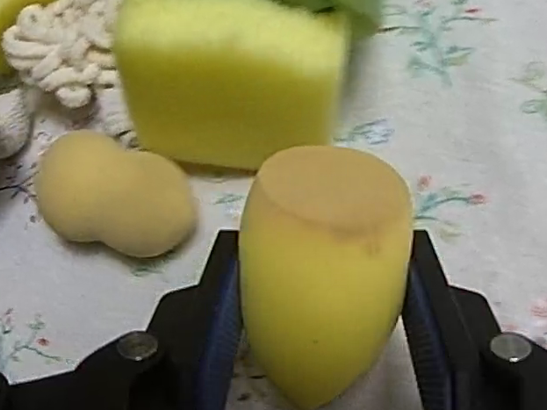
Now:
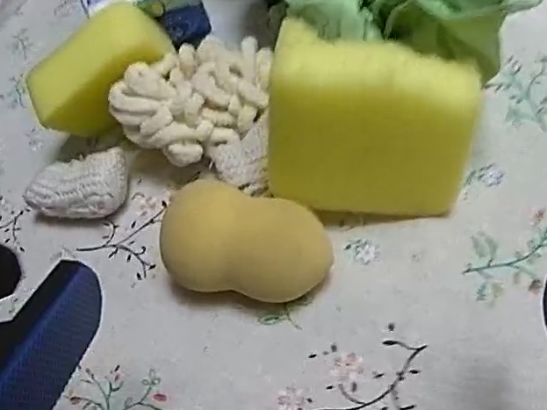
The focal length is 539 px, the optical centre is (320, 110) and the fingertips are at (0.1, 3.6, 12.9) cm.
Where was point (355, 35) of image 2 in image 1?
out of view
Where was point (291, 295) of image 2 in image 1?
[154, 250]
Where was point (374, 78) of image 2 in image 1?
[218, 41]
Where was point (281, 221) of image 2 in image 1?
[141, 176]
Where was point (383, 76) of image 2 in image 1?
[227, 39]
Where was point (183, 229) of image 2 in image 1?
[53, 179]
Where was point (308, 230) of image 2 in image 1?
[169, 185]
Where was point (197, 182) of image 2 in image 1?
[87, 125]
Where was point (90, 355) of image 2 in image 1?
out of view
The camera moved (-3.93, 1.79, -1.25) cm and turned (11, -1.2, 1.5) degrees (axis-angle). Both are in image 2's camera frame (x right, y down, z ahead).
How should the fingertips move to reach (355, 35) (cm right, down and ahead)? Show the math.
In image 1: out of view, so can't triangulate
Depth: about 20.2 cm
Right of the camera = (x - centre x) * depth / focal length = (355 - 320) * 20.2 / 539 = 1.3 cm
Down from the camera = (y - centre y) * depth / focal length = (35 - 110) * 20.2 / 539 = -2.8 cm
Offset = (right, down, depth) - fingertips = (1.3, -2.8, 20.2) - (0.1, 3.6, 12.9) = (1.2, -6.4, 7.3) cm
Between the fingers? no
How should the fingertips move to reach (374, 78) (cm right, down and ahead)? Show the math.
In image 1: (218, 41)
Lens distortion: small
Corrected for the turn = (218, 41) rotated by (-11, 1.2, -1.5) degrees = (230, 147)
Shift in x = 230 - 374 = -144 px
Pixels from centre = 230 - 320 = -90 px
Depth = (focal length * move right - pixels from centre * move ahead) / shift = (539 * (-3.93) - (-90) * (-1.25)) / (-144) = (-2118.27 - 112.5) / (-144) = -2230.77 / (-144) = 15.5 cm
Right of the camera = (x - centre x) * depth / focal length = (374 - 320) * 15.5 / 539 = 1.6 cm
Down from the camera = (y - centre y) * depth / focal length = (78 - 110) * 15.5 / 539 = -0.9 cm
Offset = (right, down, depth) - fingertips = (1.6, -0.9, 15.5) - (0.1, 3.6, 12.9) = (1.5, -4.5, 2.6) cm
Between the fingers? no
